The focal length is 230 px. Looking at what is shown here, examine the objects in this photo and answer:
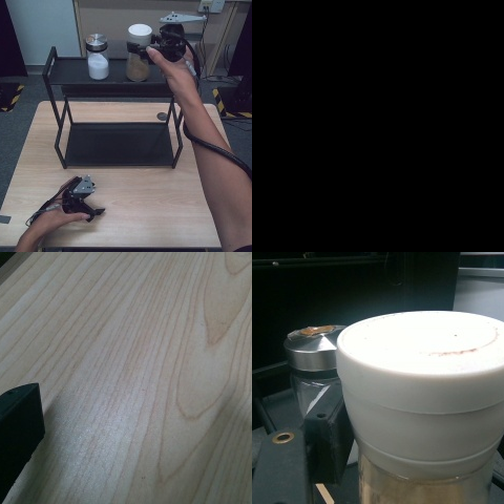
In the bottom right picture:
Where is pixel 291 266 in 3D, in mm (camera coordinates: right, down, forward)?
(-392, -511, 1080)

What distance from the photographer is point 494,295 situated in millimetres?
1251

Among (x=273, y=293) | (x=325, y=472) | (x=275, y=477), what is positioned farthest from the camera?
(x=273, y=293)

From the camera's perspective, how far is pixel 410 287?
4.497ft

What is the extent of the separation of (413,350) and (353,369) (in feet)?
0.06

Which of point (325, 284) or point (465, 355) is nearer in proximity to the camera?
point (465, 355)

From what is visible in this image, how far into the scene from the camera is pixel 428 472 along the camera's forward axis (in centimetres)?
6.9

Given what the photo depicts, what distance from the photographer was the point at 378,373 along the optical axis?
0.06 metres

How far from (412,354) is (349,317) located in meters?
1.34

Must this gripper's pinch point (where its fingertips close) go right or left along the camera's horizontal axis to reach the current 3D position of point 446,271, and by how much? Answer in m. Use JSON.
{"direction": "right", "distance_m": 0.374}

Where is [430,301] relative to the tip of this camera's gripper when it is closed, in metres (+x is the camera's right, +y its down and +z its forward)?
(0.309, -0.477, 1.272)

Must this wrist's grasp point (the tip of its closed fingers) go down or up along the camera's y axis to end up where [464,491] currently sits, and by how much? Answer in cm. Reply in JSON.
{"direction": "down", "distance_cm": 3.1}

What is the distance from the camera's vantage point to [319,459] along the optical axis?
3.14 inches

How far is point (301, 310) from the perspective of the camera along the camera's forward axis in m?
1.20

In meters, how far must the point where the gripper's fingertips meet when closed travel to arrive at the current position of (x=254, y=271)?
1.17

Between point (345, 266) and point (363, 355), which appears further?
point (345, 266)

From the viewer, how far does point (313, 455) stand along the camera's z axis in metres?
0.08

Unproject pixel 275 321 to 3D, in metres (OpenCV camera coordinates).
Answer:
(-0.495, -0.275, 1.164)

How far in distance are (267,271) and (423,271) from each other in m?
0.81

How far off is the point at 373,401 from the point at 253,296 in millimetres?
1208

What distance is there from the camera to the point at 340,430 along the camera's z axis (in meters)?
0.08

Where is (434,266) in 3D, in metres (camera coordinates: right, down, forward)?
(0.323, -0.641, 1.275)

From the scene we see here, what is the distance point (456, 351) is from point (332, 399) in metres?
0.05

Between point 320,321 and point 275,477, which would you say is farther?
point 320,321

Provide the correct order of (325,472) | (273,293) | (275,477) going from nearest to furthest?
(275,477) → (325,472) → (273,293)

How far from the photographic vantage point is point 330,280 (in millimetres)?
1209

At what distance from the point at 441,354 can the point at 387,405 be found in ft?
0.07
